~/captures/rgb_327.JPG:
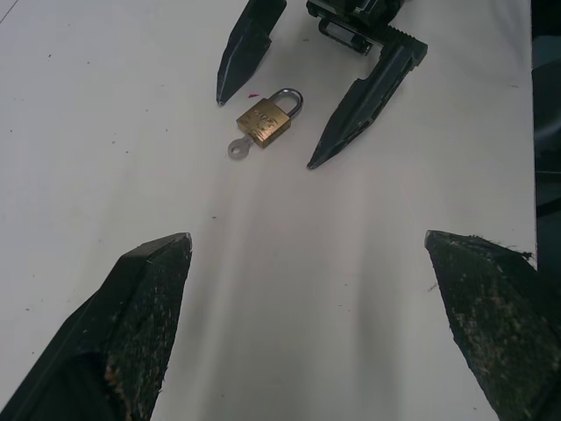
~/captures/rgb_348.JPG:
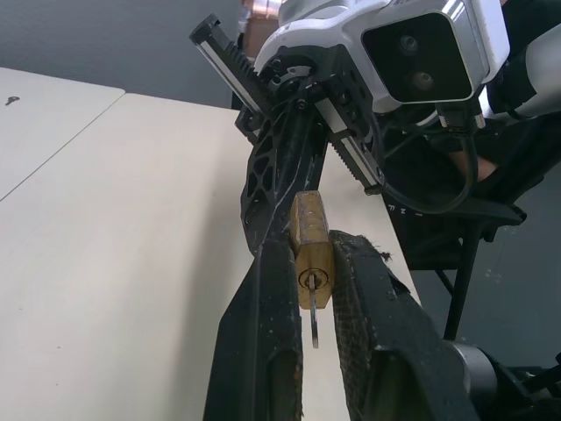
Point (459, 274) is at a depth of 850 millimeters.
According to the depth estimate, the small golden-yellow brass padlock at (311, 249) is 89 millimeters from the camera.
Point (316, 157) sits 146 millimeters from the camera.
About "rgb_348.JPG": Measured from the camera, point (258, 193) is 122 millimeters away.
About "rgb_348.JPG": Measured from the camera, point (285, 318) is 64 millimeters away.
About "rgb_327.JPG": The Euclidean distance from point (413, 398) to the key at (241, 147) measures 151 millimeters.
